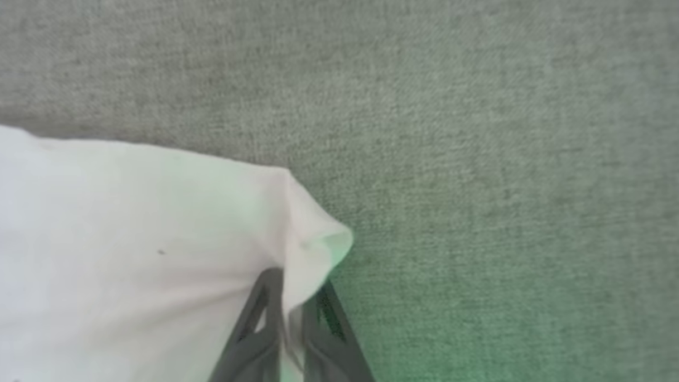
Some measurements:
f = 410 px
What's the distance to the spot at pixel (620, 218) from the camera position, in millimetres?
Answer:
I'd estimate 95 millimetres.
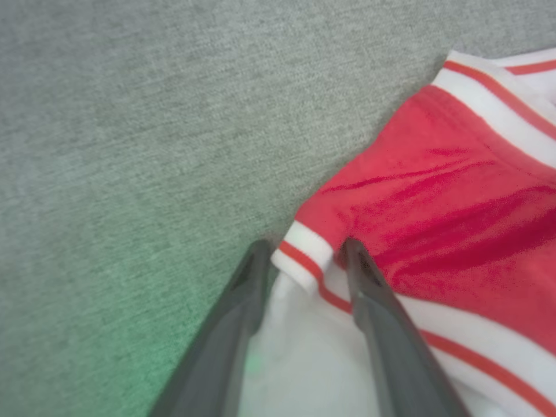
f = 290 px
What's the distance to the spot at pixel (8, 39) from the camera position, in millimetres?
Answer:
I'd estimate 95 millimetres.
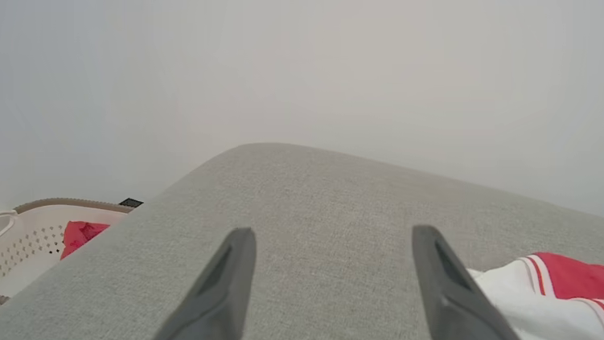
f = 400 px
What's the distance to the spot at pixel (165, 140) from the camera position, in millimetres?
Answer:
I'd estimate 826 millimetres.
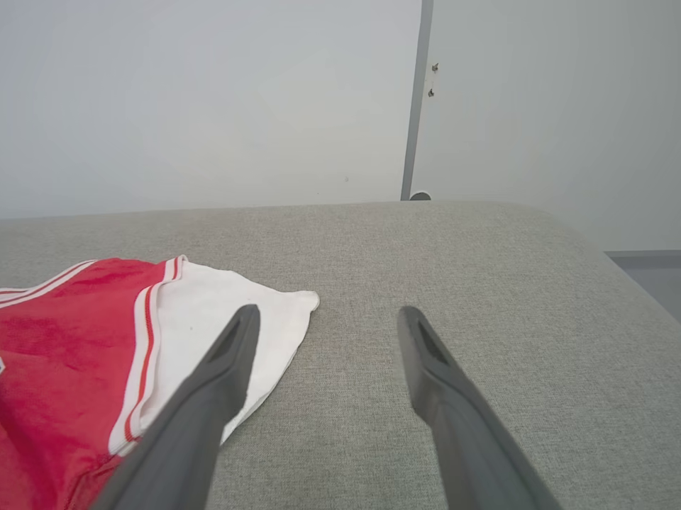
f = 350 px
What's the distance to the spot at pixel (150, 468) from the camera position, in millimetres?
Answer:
I'd estimate 59 millimetres.
